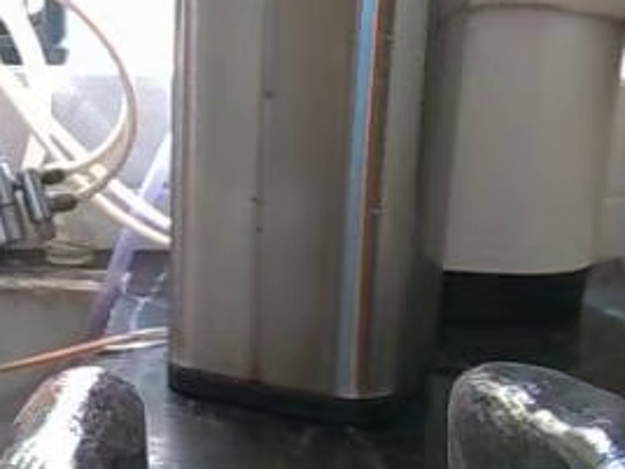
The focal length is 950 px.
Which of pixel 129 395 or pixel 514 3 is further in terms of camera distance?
pixel 514 3

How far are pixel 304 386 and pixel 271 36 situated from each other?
0.472ft

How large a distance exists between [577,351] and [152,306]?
23.5 cm

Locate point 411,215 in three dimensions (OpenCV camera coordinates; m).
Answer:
(0.040, -0.007, 0.394)

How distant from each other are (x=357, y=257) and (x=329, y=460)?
8.3cm

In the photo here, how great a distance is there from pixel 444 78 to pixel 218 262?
119 mm

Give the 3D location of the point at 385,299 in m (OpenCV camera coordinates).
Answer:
(0.030, 0.027, 0.394)

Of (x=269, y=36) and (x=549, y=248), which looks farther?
(x=549, y=248)

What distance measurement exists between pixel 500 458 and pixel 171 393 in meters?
0.345

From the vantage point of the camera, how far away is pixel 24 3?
2.132ft

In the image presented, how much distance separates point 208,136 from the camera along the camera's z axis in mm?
396

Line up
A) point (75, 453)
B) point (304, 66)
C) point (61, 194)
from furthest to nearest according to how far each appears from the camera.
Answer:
point (61, 194) → point (304, 66) → point (75, 453)

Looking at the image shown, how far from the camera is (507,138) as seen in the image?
525 millimetres

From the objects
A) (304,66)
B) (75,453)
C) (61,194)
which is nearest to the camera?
(75,453)

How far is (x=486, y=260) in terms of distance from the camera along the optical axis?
0.535 meters

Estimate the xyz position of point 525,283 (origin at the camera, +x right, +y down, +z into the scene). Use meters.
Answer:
(0.120, 0.028, 0.550)

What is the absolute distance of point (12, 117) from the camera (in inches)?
22.34

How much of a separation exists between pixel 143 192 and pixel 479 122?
0.708ft

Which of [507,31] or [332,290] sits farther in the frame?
[507,31]

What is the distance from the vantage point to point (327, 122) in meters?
0.379

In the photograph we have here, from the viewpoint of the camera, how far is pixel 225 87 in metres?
0.389

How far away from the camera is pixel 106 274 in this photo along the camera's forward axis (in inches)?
23.45

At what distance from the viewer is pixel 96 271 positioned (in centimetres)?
61.4
